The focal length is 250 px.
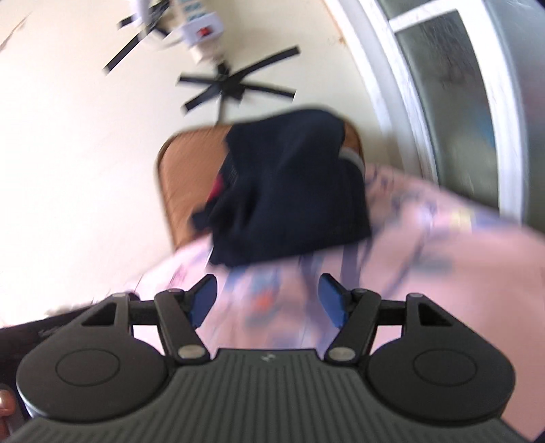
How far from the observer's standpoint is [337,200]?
0.241 meters

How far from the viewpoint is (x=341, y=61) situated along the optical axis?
41.1 centimetres

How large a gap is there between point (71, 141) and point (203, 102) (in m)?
0.284

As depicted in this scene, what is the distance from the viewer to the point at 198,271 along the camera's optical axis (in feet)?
1.200

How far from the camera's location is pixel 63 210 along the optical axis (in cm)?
41.8

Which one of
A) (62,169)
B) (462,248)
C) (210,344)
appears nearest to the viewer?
(462,248)

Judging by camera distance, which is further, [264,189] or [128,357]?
[264,189]

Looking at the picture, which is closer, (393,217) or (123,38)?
(393,217)

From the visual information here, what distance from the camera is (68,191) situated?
0.408 m

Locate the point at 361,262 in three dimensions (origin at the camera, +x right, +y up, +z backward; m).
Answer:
(0.091, -0.040, -0.229)

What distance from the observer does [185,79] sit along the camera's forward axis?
384 millimetres

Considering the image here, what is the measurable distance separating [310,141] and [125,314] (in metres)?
0.227

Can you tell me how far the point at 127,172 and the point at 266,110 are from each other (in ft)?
0.929

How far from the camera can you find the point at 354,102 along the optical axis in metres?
0.442

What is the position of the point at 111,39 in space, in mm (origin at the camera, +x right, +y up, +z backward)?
(-298, 347, -326)

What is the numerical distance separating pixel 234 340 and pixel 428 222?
22.8cm

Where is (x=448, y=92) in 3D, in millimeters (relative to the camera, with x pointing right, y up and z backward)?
(294, 207, -295)

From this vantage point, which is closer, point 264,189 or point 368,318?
point 368,318

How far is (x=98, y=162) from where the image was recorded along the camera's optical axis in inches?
15.94

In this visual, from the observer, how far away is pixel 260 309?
0.779ft

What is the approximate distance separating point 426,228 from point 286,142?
0.175 meters

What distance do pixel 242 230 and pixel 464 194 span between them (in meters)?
0.423

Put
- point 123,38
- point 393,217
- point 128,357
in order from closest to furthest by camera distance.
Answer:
point 128,357
point 393,217
point 123,38
